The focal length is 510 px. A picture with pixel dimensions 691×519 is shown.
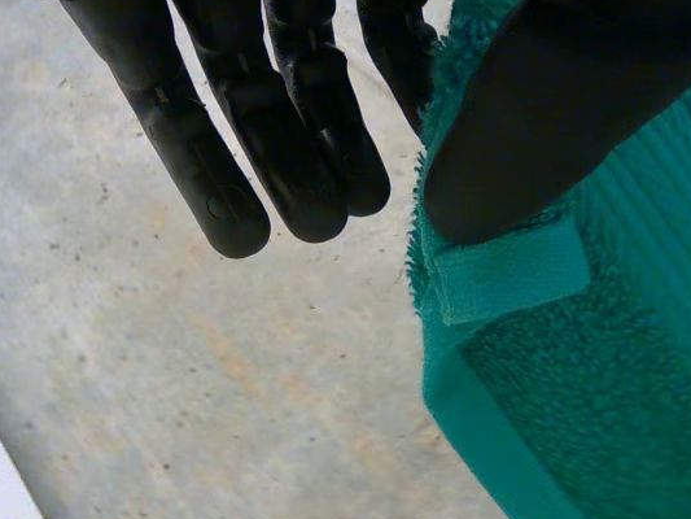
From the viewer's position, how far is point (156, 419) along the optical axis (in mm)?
517

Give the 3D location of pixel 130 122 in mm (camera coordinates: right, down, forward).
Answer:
(-275, -176, 660)

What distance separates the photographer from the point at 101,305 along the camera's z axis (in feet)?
1.874

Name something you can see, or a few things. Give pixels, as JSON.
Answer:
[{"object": "green towel", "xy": [632, 375]}]

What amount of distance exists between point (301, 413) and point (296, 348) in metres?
0.064

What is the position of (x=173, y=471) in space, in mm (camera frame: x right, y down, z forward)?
(-164, 202, 497)

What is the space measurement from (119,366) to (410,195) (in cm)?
35.8

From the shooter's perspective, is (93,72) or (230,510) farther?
(93,72)

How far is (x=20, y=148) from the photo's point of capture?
670 millimetres

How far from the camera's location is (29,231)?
0.621 meters

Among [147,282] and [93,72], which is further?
[93,72]

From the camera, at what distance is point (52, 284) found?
23.22 inches

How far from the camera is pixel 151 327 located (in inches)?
21.77

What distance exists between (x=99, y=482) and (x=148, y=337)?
14.2 cm

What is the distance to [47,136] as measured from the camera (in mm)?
671

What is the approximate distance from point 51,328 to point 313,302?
290 millimetres

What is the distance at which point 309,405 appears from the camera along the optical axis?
499 mm

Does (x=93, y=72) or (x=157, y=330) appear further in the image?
(x=93, y=72)
